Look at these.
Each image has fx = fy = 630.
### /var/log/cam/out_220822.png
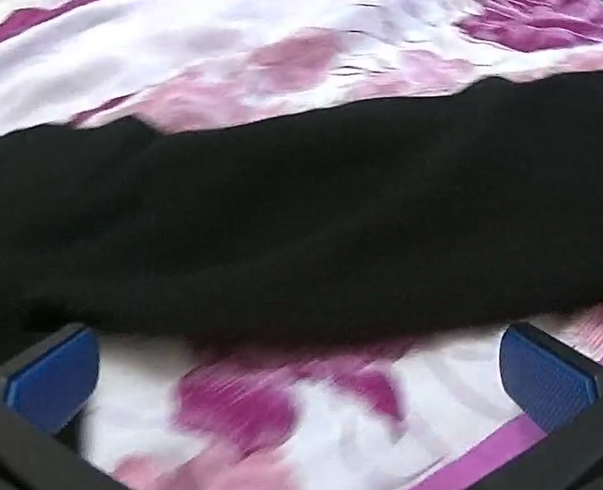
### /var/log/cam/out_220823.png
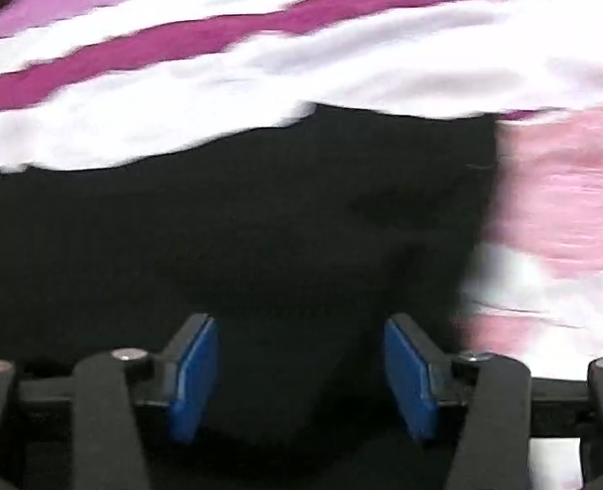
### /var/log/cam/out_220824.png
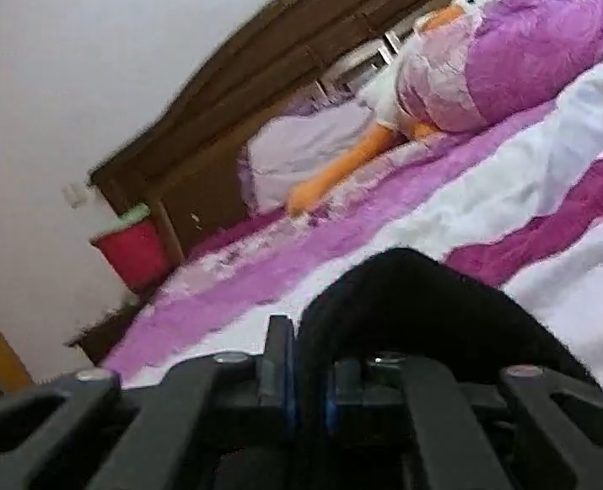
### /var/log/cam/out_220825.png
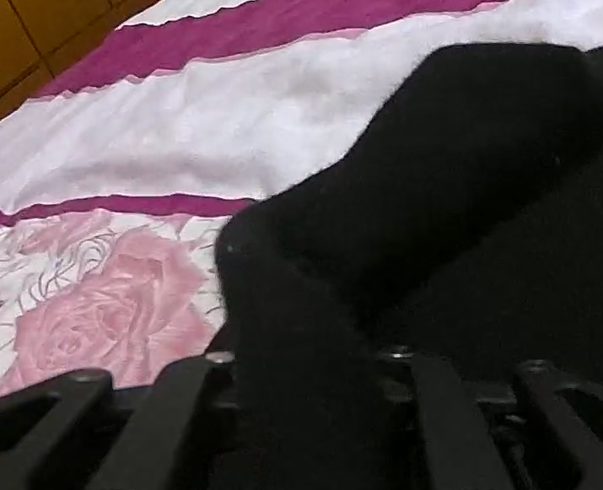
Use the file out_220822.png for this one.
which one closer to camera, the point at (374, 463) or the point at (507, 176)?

the point at (374, 463)

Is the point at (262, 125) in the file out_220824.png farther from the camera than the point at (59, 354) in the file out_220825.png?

yes

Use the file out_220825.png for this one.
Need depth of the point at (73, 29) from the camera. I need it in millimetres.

2139 millimetres

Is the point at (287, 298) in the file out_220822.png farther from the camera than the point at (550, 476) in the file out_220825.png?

yes

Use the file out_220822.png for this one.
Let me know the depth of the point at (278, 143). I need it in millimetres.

238 millimetres

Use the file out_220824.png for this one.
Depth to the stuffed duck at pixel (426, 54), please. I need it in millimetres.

1097 millimetres

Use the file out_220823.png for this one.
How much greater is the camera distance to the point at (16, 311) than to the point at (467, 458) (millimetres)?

240 millimetres

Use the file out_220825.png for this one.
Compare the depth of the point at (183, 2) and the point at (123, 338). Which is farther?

the point at (183, 2)

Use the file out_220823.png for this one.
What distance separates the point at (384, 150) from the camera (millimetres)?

342 millimetres

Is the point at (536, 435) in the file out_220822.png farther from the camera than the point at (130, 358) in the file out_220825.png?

no

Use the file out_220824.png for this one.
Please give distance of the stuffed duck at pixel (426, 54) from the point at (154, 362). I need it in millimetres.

766 millimetres

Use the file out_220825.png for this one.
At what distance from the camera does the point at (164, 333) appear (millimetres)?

248 millimetres

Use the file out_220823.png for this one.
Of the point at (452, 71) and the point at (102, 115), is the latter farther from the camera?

yes

